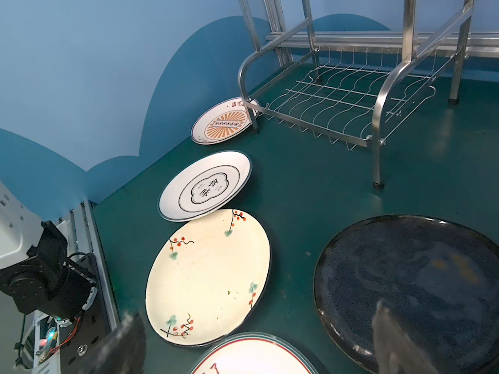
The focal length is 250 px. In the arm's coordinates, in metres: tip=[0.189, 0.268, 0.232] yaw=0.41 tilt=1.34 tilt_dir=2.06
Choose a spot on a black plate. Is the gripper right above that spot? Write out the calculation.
Black plate: pixel (445, 278)
Going straight down, the gripper lands: below the image
Error right in the image ~ 0.149 m
Error up in the image ~ 0.100 m
Image right, in the arm's axes = (cos(yaw), sin(yaw)) = (cos(0.41), sin(0.41)) = (0.917, 0.399)
Image up, in the arm's axes = (-sin(yaw), cos(yaw)) = (-0.399, 0.917)
Move = error right * image right + error up * image up = 0.149 * (0.917, 0.399) + 0.100 * (-0.399, 0.917) = (0.097, 0.151) m
New position = tip + move = (0.189, 0.268) + (0.097, 0.151) = (0.286, 0.419) m
Length of the move = sqrt(0.097**2 + 0.151**2) = 0.179 m
Lined up (within 0.02 m)? 0.179 >= 0.02, so no
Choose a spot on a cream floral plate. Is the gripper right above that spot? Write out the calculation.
Cream floral plate: pixel (209, 271)
Going straight down, the gripper lands: below the image
Error right in the image ~ -0.137 m
Error up in the image ~ 0.165 m
Image right, in the arm's axes = (cos(yaw), sin(yaw)) = (cos(0.41), sin(0.41)) = (0.917, 0.399)
Image up, in the arm's axes = (-sin(yaw), cos(yaw)) = (-0.399, 0.917)
Move = error right * image right + error up * image up = -0.137 * (0.917, 0.399) + 0.165 * (-0.399, 0.917) = (-0.191, 0.097) m
New position = tip + move = (0.189, 0.268) + (-0.191, 0.097) = (-0.002, 0.365) m
Length of the move = sqrt((-0.191)**2 + 0.097**2) = 0.214 m
Lined up (within 0.02 m)? 0.214 >= 0.02, so no
